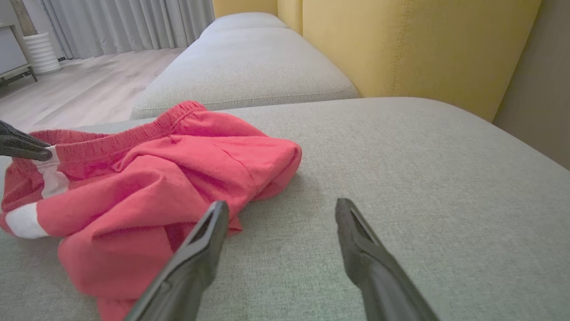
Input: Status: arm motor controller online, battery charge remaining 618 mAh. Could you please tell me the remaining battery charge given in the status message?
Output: 618 mAh.
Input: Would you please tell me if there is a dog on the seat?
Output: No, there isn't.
Input: depth from camera for the garment at (x=165, y=165)
In mm, please.
Output: 168 mm
Input: What distance is point (x=9, y=217) from the camera at in mm?
Output: 163 mm
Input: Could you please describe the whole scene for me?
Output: A crumpled red or pink piece of clothing with an elasticated band and white patches lies on a grey upholstered seat. Behind it, the seating continues alongside a yellow backrest, with a pale floor and grey curtains in the background. Dark gripper fingers reach in from the bottom of the view, and another dark gripper-like tip touches the clothing at the left edge.
Input: Compute the depth of point (x=49, y=44) in camera coordinates. In mm, please.
Output: 2633 mm
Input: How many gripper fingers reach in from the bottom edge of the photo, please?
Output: Two.
Input: does point (x=130, y=185) exceed 100 mm in distance from the camera
Output: yes
